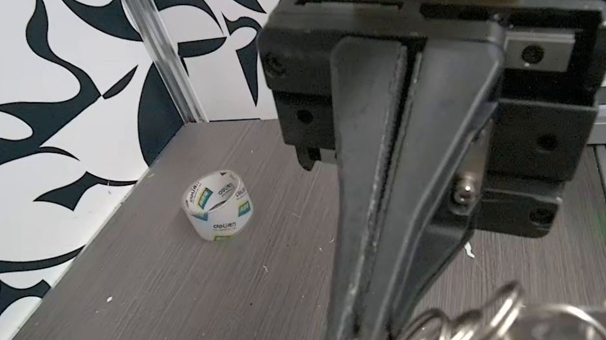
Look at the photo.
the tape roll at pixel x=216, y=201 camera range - 61.7 cm
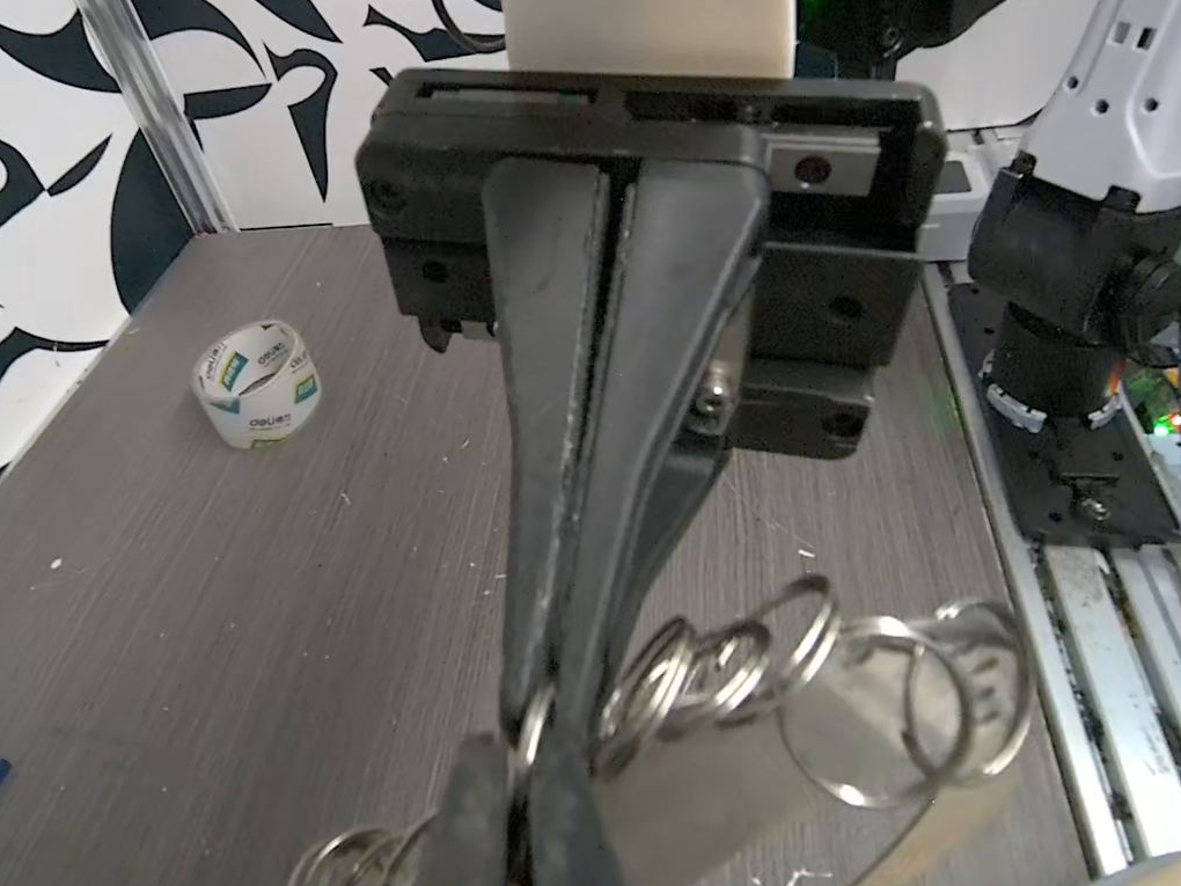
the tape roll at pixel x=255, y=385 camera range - 58.6 cm
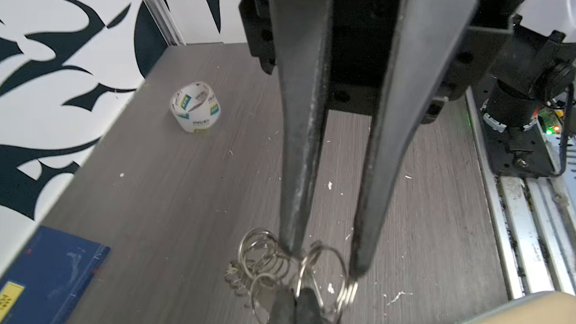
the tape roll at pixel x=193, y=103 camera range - 58.0 cm
